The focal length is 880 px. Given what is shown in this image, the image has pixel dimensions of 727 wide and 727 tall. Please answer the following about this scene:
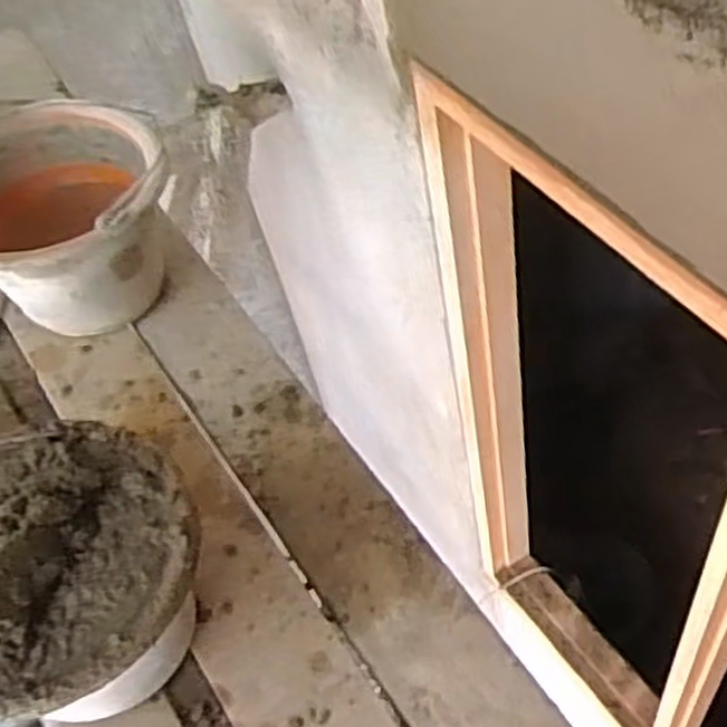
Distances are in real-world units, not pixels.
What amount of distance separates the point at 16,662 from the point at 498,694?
14.63 inches

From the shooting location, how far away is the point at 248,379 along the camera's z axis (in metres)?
1.012

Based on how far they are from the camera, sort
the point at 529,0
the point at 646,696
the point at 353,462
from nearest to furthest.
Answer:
the point at 529,0, the point at 353,462, the point at 646,696

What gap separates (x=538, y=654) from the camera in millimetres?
1877

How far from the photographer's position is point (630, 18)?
2.315 feet

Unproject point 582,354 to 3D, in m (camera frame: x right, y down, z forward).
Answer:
(0.580, -0.017, 2.282)

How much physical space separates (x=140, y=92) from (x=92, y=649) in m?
1.516

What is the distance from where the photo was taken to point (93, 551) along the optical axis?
0.692m

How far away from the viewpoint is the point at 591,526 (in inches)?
88.69

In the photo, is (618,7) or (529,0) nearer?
(618,7)

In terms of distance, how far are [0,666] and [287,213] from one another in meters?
1.431

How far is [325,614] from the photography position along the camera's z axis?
2.627 feet

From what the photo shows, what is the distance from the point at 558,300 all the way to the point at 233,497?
150.7 cm

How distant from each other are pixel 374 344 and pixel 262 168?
0.435 metres

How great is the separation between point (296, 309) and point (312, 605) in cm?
159.8

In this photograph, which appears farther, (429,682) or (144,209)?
(144,209)

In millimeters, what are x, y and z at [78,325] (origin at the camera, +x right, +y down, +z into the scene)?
(-314, -33, 1075)

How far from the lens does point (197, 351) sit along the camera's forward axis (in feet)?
3.432

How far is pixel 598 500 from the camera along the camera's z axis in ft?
7.445

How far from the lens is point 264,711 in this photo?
29.24 inches

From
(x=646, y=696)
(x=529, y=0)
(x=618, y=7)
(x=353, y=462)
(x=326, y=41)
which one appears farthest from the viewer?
(x=646, y=696)

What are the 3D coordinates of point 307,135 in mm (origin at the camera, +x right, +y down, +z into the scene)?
(-82, -372, 1593)
